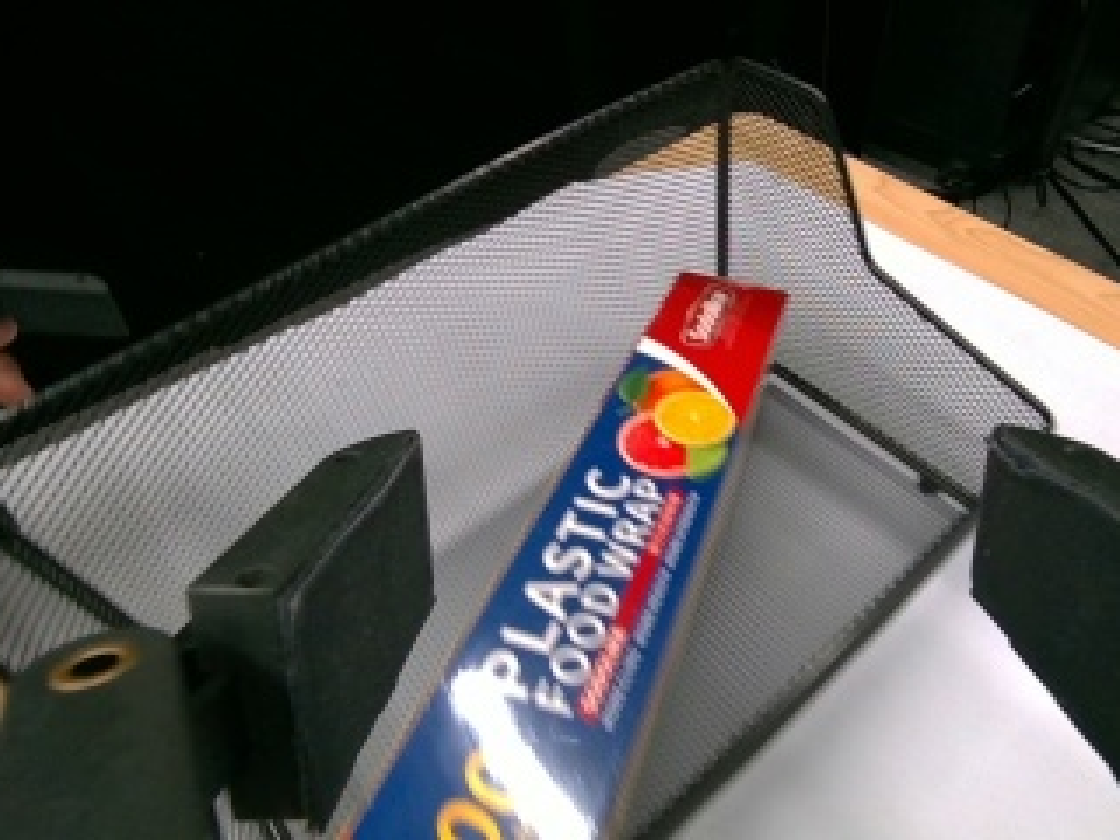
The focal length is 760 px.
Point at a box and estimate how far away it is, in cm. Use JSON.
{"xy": [512, 764], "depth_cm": 17.3}
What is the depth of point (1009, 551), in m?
0.092
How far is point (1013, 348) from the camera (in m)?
0.403
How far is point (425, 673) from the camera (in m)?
0.307
